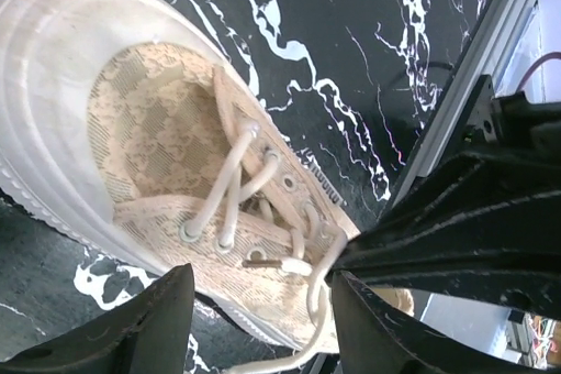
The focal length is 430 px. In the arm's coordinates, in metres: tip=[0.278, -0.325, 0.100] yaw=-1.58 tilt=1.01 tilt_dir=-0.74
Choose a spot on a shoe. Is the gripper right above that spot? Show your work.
Shoe: pixel (82, 92)
Spot straight below the gripper: (207, 261)
Offset right in the picture ≈ -0.046 m
Offset up in the picture ≈ 0.061 m
Picture right, in the arm's axes = (cos(yaw), sin(yaw)) = (cos(-1.58), sin(-1.58)) = (-0.009, -1.000)
Picture up, in the arm's axes = (-sin(yaw), cos(yaw)) = (1.000, -0.009)
Move = offset right × picture right + offset up × picture up = -0.046 × (-0.009, -1.000) + 0.061 × (1.000, -0.009) = (0.061, 0.045) m
Goal = tip + move = (0.278, -0.325) + (0.061, 0.045) = (0.339, -0.280) m
Length of the move = √(0.061² + 0.045²) = 0.076 m
Lined up (within 0.02 m)? 0.076 ≥ 0.02, so no
